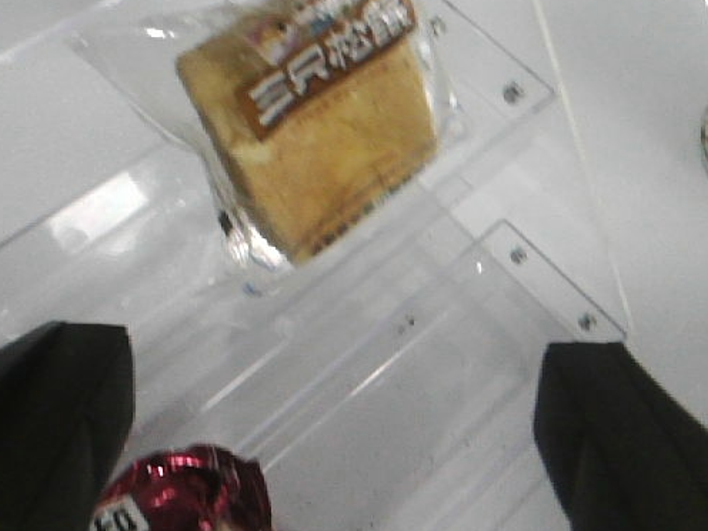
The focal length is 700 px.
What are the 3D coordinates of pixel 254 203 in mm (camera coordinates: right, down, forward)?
(-32, -20, 222)

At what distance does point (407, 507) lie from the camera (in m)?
0.325

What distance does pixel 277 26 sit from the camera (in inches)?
7.84

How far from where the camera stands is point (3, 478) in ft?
0.246

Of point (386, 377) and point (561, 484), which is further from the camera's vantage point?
point (386, 377)

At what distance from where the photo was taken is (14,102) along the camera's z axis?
0.408 m

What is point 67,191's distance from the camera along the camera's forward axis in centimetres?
38.4

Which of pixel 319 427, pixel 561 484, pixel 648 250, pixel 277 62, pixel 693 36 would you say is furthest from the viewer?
pixel 693 36

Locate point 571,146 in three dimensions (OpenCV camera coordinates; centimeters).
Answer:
(12.9, -7.1, 41.4)

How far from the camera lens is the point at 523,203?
0.395 m

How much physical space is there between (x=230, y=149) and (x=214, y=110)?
1.2 cm

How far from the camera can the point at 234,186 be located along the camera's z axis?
0.726 ft

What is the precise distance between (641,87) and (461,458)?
0.258 m

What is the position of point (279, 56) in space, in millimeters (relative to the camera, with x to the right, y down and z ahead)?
(-22, -61, 202)

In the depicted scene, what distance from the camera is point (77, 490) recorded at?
8.5cm

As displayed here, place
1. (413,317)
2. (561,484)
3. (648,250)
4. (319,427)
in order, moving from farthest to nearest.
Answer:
(648,250)
(413,317)
(319,427)
(561,484)

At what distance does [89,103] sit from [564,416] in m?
0.381

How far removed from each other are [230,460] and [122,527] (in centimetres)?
3.3

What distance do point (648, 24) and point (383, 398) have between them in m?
0.307

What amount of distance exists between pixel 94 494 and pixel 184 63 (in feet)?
0.452

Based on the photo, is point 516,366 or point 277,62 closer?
point 277,62

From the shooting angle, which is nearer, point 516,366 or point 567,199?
point 516,366

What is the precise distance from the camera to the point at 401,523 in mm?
322
